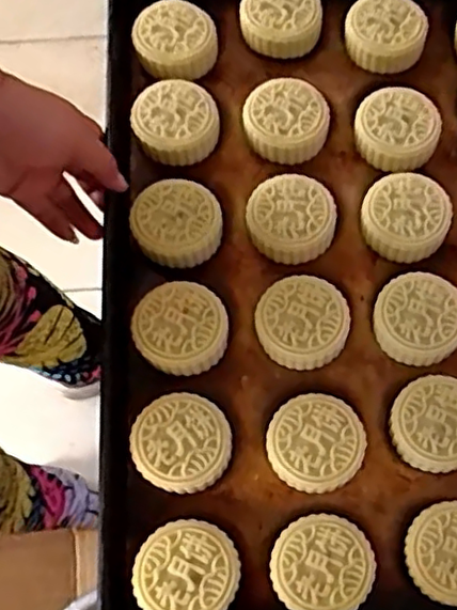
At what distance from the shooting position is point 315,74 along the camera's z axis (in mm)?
618

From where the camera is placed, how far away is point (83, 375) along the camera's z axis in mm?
1162

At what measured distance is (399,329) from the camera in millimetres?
492

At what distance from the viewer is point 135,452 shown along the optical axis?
47.1 cm

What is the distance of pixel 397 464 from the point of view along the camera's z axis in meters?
0.473

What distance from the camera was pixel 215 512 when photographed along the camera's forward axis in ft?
1.557

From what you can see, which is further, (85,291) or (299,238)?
(85,291)

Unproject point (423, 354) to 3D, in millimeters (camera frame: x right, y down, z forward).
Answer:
(148, 37, 485)

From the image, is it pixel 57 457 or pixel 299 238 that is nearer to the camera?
pixel 299 238

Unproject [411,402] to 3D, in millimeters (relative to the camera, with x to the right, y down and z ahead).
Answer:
(134, 71, 464)

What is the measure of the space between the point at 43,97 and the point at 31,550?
0.384 meters

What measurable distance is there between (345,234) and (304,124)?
0.313 feet

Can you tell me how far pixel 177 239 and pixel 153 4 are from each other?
0.756 ft

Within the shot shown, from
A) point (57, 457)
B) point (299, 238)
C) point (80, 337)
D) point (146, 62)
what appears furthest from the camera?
point (57, 457)

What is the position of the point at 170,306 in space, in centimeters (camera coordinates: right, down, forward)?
(-4.3, 0.3, 51.2)

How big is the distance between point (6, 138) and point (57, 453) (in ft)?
2.679

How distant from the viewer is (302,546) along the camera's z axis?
0.432 metres

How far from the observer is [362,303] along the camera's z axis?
0.532 meters

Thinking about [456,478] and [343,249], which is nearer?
[456,478]

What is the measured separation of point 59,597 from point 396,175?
47.6 cm

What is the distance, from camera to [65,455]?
118.8 centimetres

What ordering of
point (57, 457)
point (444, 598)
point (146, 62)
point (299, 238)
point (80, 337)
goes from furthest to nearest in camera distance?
point (57, 457) → point (80, 337) → point (146, 62) → point (299, 238) → point (444, 598)

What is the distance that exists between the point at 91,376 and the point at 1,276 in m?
0.396
